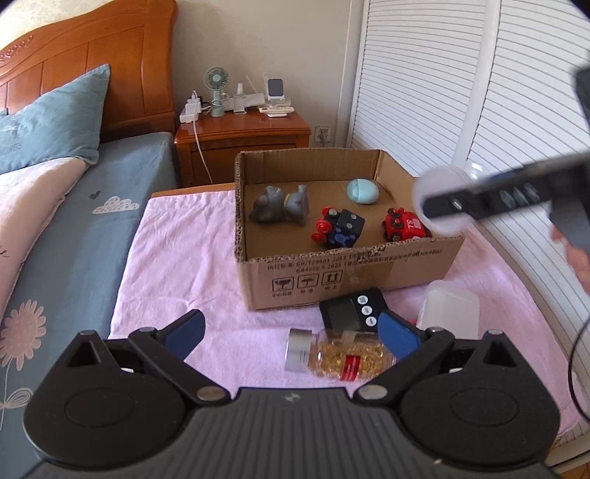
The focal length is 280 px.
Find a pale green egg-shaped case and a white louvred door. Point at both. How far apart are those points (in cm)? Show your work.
Pale green egg-shaped case: pixel (363, 192), depth ≈ 40.4 cm
White louvred door: pixel (442, 92), depth ≈ 64.3 cm
Gap across the image ≈ 51.8 cm
Depth gap = 64.3 − 40.4 = 23.9 cm
Total distance = √(gap across the image² + depth gap²) = √(51.8² + 23.9²) = 57.0 cm
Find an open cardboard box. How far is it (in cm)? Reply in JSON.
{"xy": [331, 269], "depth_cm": 25.5}
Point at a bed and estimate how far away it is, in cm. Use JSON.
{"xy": [92, 221], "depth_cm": 51.0}
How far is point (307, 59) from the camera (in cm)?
105.4
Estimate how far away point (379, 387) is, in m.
0.06
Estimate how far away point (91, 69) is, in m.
0.69
